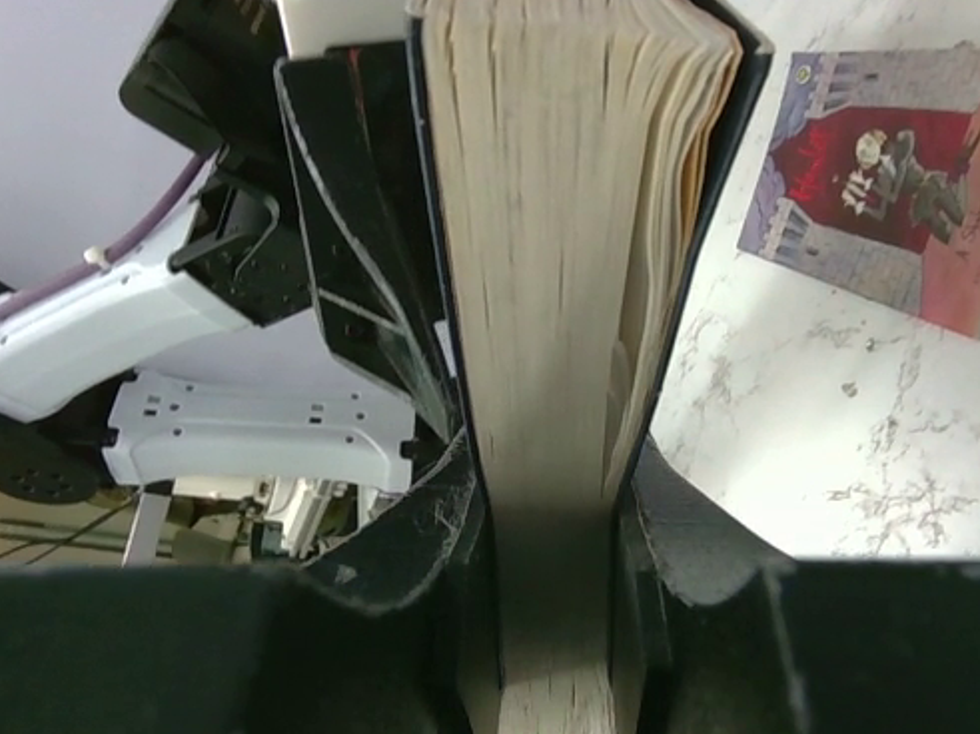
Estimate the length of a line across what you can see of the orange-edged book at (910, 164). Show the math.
True size ≈ 12.7 cm
Opposite edges: (862, 293), (955, 49)
Size in pixels = √((955 - 862)² + (293 - 49)²) = 261 px
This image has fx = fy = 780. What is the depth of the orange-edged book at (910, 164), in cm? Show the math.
Depth = focal length × true size / size in pixels = 780 × 12.7 / 261 = 38.0 cm
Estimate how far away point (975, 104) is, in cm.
36.2
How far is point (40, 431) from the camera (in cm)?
45.7
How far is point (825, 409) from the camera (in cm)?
41.7
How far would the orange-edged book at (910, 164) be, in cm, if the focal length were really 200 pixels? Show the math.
Depth = focal length × true size / size in pixels = 200 × 12.7 / 261 = 9.7 cm
